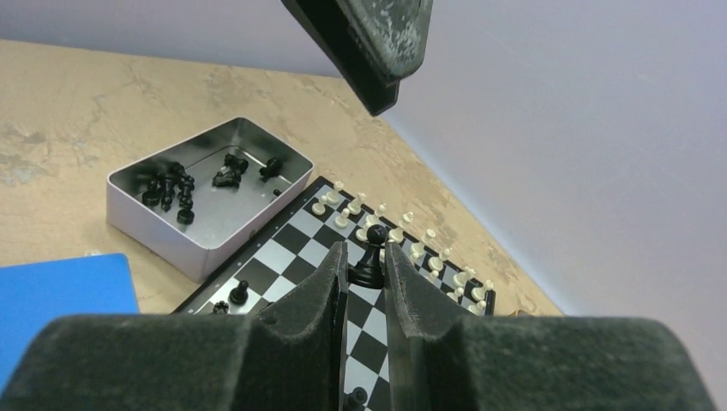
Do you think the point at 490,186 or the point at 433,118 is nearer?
the point at 490,186

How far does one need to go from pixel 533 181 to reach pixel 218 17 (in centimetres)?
56.1

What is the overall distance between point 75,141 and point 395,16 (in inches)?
16.04

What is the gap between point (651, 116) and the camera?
468mm

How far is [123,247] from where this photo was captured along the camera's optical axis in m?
0.33

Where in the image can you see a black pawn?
(371, 250)

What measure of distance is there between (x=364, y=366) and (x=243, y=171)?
0.884ft

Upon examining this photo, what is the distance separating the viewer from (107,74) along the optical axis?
471mm

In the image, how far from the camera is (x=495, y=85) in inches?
23.72

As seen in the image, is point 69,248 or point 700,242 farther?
point 700,242

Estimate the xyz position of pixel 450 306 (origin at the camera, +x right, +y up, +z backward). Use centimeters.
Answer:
(1.8, -2.1, -8.3)

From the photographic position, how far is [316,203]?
45.5 cm

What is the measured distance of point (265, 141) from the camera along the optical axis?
0.46 metres

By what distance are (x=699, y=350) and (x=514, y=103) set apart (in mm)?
415

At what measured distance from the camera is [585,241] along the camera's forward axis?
0.55m

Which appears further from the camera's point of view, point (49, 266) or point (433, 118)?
point (433, 118)

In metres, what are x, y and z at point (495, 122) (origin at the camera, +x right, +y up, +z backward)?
(0.206, 0.147, -0.614)

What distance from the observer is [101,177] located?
1.192 ft
